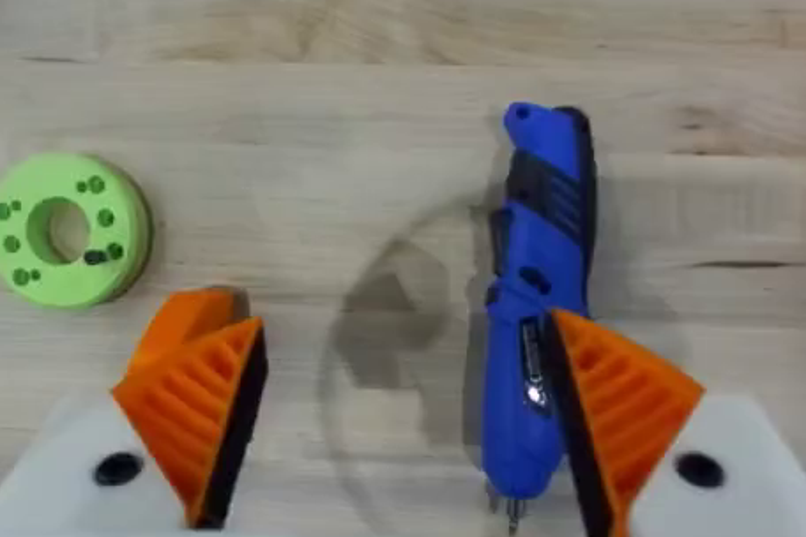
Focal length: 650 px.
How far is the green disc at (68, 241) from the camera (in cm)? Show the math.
Actual size ≈ 8.5 cm
Edge pixels: (68, 154), (68, 306)
Size in pixels = 306 - 154 = 152 px
Distance = focal length * actual size / size in pixels = 650 * 8.5 / 152 = 36.3 cm
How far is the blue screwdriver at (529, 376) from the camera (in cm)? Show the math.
Actual size ≈ 22.3 cm
Edge pixels: (517, 529), (552, 110)
Size in pixels = sqrt((552 - 517)^2 + (529 - 110)^2) = 420 px
Distance = focal length * actual size / size in pixels = 650 * 22.3 / 420 = 34.5 cm
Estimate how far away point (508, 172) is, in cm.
36.3
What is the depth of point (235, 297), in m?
0.378
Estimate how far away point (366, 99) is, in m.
0.366
